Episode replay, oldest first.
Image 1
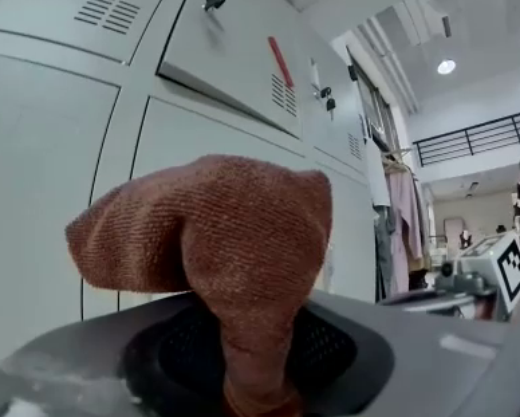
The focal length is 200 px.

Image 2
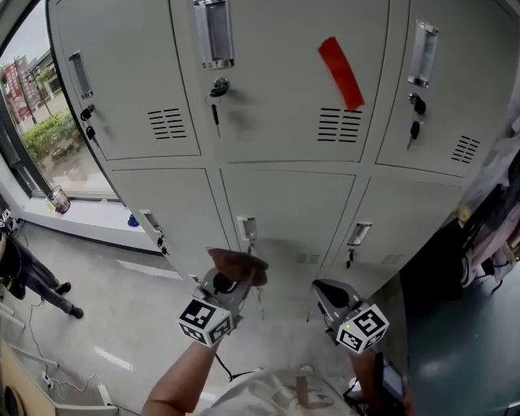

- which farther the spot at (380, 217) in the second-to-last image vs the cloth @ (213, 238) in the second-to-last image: The spot at (380, 217) in the second-to-last image.
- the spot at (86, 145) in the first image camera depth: 5 inches.
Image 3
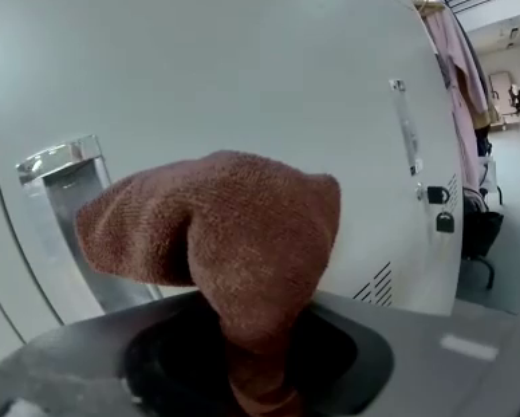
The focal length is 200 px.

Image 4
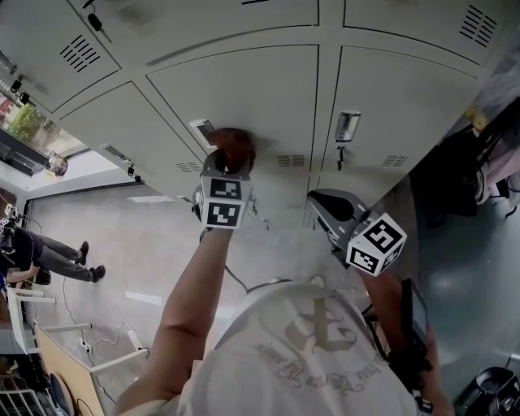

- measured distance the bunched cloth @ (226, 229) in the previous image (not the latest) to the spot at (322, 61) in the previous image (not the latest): 6 inches.
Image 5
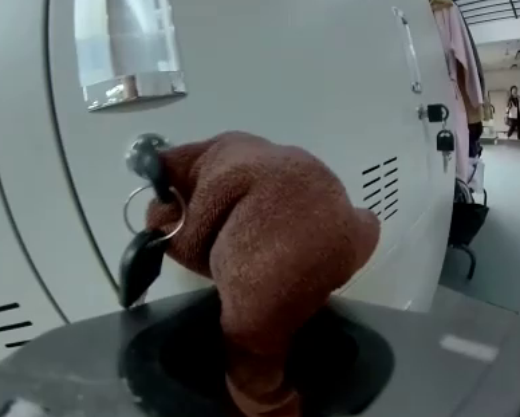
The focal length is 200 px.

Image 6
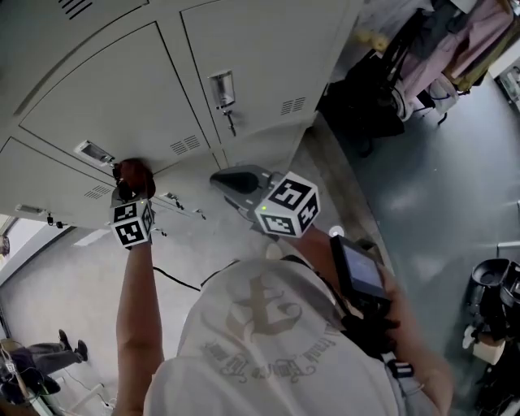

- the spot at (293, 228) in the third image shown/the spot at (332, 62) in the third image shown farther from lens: The spot at (332, 62) in the third image shown.
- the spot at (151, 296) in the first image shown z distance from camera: 7 inches.
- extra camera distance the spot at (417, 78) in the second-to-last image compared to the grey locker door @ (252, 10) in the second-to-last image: 5 inches.
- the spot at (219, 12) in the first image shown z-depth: 9 inches.
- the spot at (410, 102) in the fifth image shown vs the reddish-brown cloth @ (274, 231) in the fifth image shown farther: The spot at (410, 102) in the fifth image shown.
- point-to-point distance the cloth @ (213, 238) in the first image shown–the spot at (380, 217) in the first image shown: 50 inches.
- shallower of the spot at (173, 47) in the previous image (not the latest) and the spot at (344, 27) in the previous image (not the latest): The spot at (173, 47) in the previous image (not the latest).
